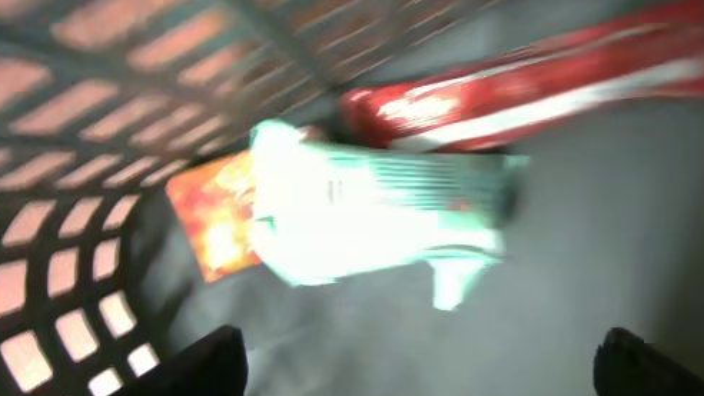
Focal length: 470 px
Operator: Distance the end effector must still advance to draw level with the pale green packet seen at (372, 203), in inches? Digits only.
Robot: 3.8
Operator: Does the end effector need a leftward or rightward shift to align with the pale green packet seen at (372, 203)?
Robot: left
